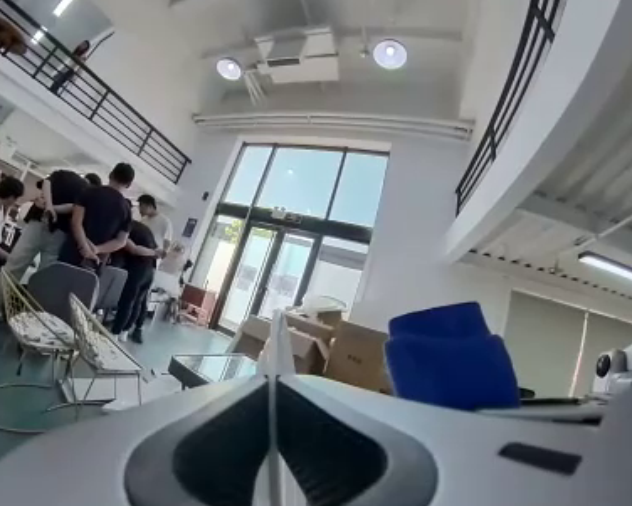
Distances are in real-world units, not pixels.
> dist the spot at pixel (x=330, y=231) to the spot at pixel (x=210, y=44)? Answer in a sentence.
The straight-line distance between the spot at pixel (x=330, y=231) and the spot at pixel (x=210, y=44) is 5.06 m.
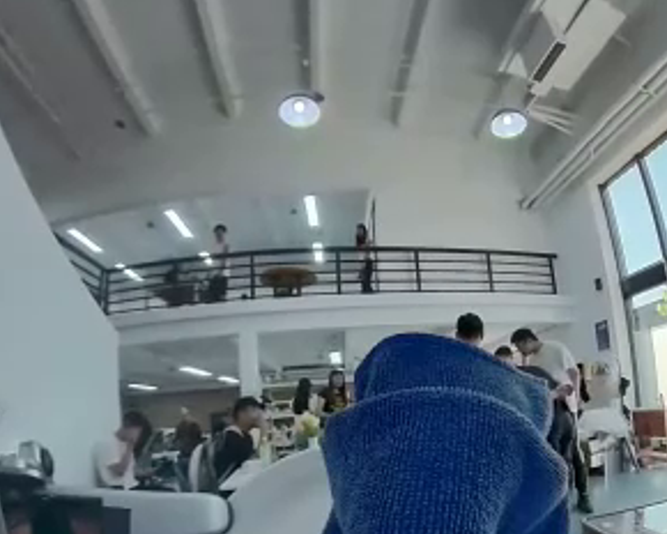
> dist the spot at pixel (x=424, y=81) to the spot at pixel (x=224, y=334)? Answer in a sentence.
The straight-line distance between the spot at pixel (x=424, y=81) and the spot at pixel (x=224, y=334) is 4.87 m.
